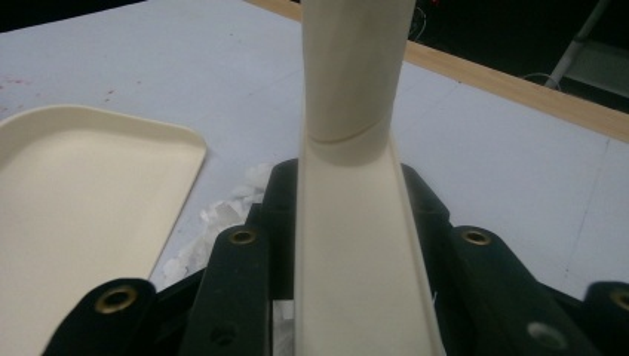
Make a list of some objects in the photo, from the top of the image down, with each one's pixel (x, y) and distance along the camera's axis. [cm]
- cream plastic tray: [89, 198], 18.3 cm
- cream plastic tray: [362, 287], 8.2 cm

